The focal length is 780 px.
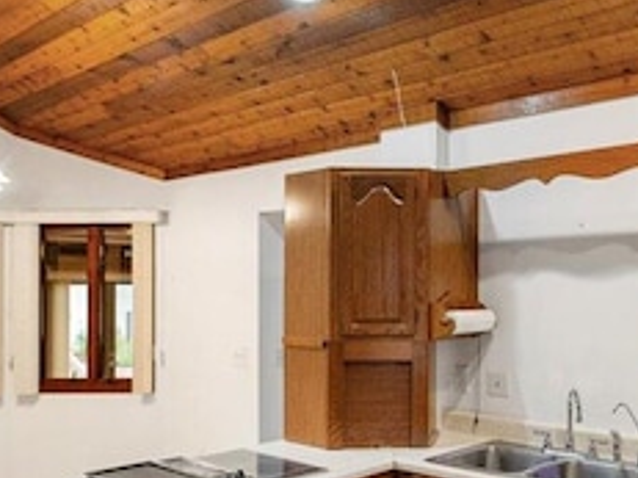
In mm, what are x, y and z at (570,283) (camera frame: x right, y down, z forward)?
(1073, 190, 3236)

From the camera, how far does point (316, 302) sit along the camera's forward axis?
3.38 m

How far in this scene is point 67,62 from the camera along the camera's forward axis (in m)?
4.18

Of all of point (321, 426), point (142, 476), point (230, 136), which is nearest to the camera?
point (142, 476)

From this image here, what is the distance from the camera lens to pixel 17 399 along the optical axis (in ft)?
17.6

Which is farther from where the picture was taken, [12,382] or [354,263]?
[12,382]

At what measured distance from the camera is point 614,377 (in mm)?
3078

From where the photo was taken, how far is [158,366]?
5417 mm

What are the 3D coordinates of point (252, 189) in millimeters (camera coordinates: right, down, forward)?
(-392, -300, 4870)

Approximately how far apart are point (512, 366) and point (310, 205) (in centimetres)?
114

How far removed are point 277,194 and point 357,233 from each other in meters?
1.44

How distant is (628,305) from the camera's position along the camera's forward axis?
10.0 feet

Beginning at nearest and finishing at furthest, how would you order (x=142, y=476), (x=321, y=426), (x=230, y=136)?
(x=142, y=476), (x=321, y=426), (x=230, y=136)

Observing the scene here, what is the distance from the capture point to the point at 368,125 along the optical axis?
13.1ft

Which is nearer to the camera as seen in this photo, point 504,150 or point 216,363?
point 504,150

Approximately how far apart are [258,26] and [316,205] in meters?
0.78

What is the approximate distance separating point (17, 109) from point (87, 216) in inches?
31.8

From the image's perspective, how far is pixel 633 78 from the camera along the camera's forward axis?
118 inches

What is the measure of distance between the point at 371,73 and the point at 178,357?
107 inches

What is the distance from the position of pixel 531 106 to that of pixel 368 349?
1.26 m

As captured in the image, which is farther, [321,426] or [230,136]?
[230,136]

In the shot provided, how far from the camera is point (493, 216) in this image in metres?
3.52

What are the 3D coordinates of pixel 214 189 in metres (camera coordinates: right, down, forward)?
(-0.67, -0.32, 5.16)
